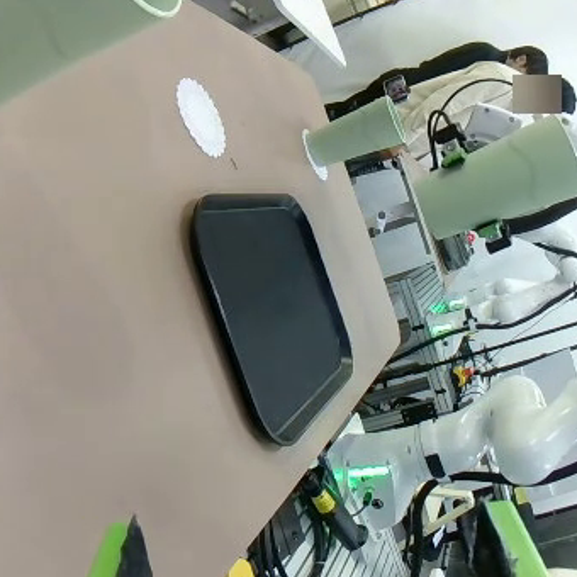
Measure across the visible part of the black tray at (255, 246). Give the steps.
Real span ≈ 27.8 cm
Edge pixels: (236, 195), (313, 419)
Span in pixels = √((313 − 236)² + (419 − 195)²) = 237 px
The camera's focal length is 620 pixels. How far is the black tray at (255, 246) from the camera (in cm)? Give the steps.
Depth = focal length × real span / span in pixels = 620 × 27.8 / 237 = 72.7 cm
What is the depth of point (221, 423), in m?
0.53
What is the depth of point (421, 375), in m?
2.21
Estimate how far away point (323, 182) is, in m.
1.15
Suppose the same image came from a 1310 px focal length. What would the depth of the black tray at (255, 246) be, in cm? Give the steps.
Depth = focal length × real span / span in pixels = 1310 × 27.8 / 237 = 153.7 cm
